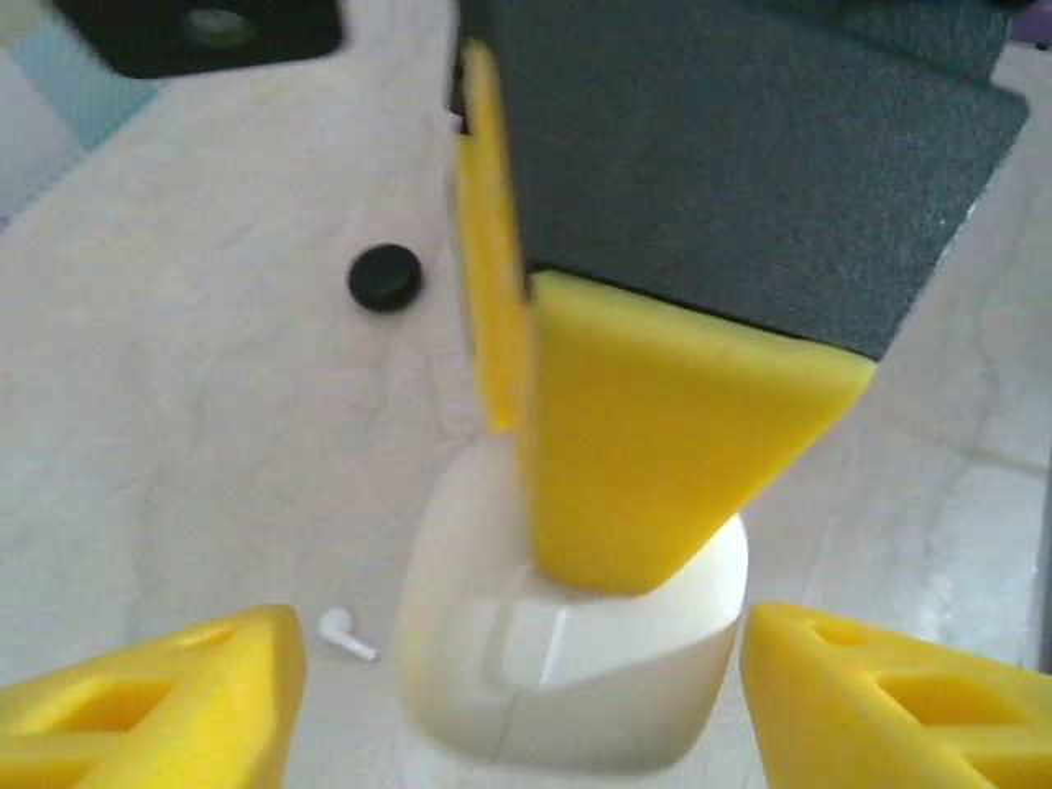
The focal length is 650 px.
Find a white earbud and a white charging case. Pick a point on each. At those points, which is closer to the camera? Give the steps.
White earbud: pixel (346, 633), depth ≈ 30.9 cm
White charging case: pixel (576, 656), depth ≈ 7.8 cm
Depths: 7.8 < 30.9
Closer: white charging case
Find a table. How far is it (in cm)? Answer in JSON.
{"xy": [198, 444], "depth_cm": 37.9}
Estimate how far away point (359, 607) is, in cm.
32.2
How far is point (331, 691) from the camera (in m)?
0.303
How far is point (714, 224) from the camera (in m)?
0.060
